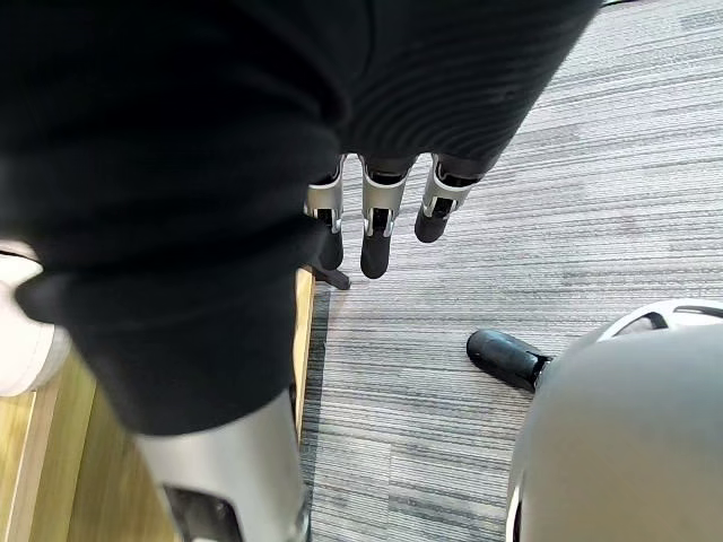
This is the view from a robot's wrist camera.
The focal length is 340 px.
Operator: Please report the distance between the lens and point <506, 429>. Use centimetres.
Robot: about 50.5 cm
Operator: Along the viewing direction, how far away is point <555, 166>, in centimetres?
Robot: about 56.1 cm
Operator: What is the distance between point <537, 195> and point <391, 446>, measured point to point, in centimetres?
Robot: about 47.9 cm
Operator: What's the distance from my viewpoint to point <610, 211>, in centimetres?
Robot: about 51.4 cm
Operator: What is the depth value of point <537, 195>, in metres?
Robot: about 0.562 m
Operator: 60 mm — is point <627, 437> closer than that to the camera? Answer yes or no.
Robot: no
